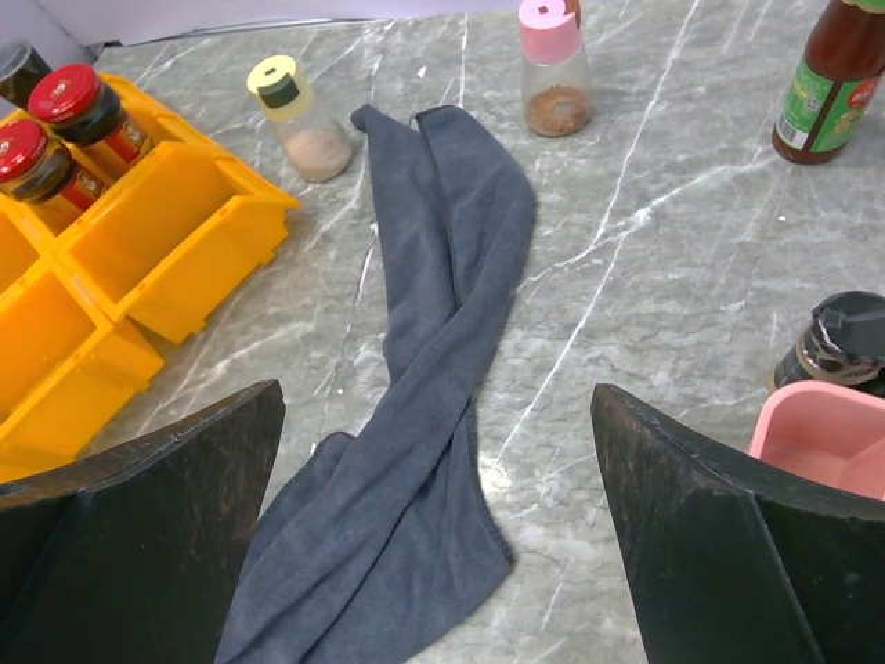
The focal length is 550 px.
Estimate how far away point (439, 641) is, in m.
0.346
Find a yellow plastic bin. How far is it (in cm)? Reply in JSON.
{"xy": [72, 365], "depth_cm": 41.7}
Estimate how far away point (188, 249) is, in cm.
44.0
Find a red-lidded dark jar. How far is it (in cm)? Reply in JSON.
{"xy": [72, 100], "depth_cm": 46.7}
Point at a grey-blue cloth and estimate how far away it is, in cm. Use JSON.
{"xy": [379, 547], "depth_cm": 36.8}
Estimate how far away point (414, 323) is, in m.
0.429
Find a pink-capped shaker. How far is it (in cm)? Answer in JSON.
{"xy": [557, 93], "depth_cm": 45.9}
